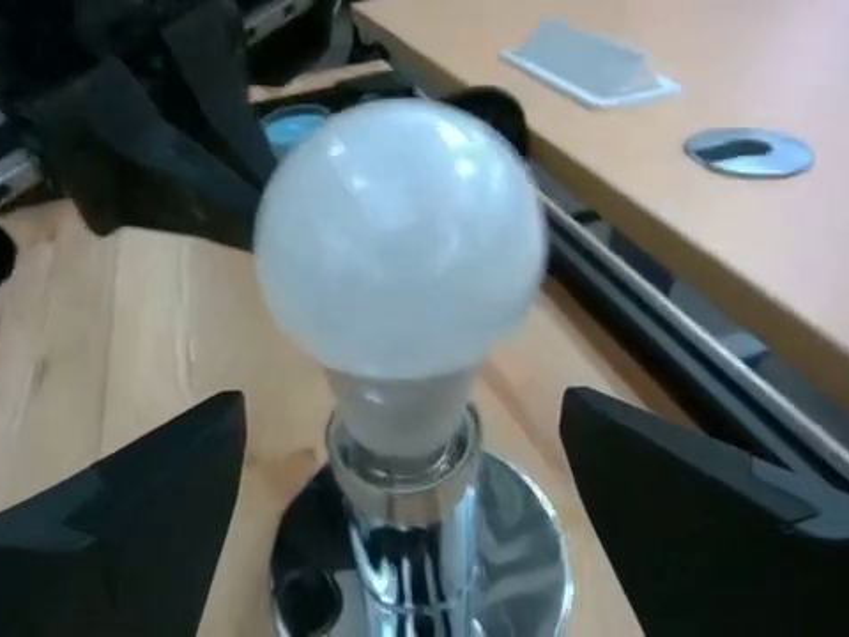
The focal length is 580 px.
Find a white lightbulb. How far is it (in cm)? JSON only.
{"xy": [402, 248], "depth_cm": 8.9}
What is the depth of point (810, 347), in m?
0.253
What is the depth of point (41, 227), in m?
0.429
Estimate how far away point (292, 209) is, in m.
0.096
